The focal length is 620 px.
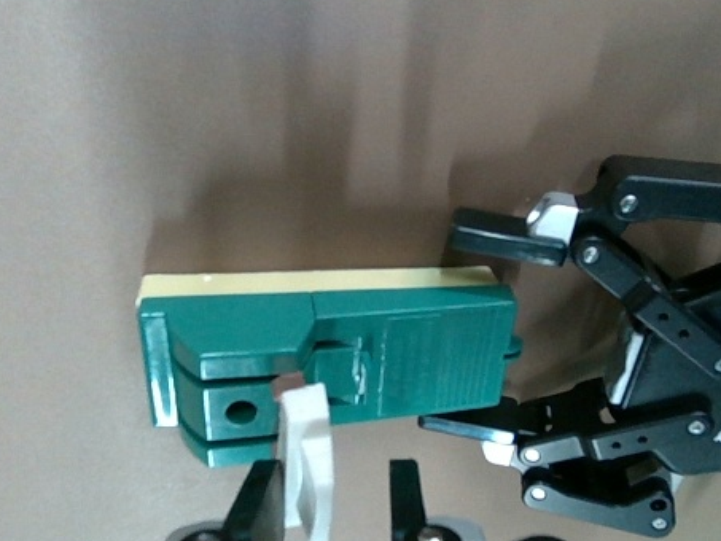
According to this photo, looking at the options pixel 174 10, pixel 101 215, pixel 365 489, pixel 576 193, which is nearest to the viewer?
pixel 174 10

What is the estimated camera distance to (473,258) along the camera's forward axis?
22.0cm

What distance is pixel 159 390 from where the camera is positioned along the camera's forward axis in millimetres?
189

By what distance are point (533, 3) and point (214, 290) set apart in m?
0.131

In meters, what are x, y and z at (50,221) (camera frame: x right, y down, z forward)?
(-0.092, -0.014, 0.189)

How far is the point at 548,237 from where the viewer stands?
0.619 ft

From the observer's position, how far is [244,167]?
0.191m

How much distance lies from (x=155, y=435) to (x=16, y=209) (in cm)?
9.3

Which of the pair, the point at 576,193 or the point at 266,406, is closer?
the point at 266,406

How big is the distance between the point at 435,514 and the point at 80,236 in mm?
133

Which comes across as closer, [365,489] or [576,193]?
[576,193]

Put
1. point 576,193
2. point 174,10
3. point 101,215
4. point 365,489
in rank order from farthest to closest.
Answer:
point 365,489 → point 576,193 → point 101,215 → point 174,10

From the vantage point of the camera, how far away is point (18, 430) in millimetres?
218

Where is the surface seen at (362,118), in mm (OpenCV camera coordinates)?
(1, -47, 191)

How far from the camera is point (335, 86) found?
0.185 metres

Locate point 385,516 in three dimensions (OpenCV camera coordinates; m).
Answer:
(0.011, 0.109, 0.270)

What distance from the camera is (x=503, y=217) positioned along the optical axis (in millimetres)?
200

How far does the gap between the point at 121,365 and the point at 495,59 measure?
15.9 cm

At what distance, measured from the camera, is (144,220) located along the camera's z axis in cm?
19.3

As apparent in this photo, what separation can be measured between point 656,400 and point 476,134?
4.24 inches

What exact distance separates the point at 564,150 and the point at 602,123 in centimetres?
1.6

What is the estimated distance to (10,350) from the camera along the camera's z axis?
8.07 inches

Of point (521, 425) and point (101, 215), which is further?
point (521, 425)
